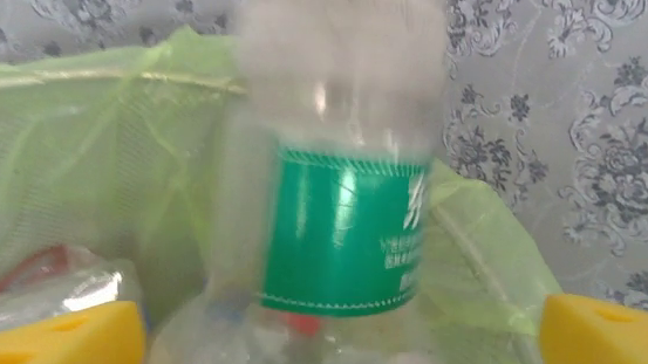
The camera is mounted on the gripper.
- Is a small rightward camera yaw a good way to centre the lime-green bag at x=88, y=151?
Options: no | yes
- no
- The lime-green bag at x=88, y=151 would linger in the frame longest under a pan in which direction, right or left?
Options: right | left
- left
